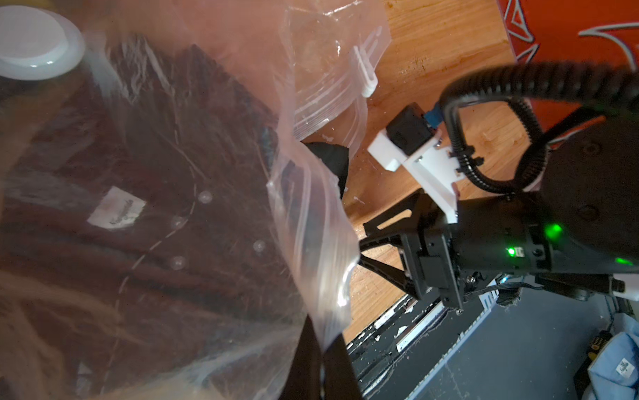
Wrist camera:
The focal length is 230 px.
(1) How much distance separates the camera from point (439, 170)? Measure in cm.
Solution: 17.6 centimetres
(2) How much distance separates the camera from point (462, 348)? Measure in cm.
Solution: 38.7 centimetres
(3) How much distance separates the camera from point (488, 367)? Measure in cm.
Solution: 40.8 centimetres
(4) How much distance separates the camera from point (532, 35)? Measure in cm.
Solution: 48.1 centimetres
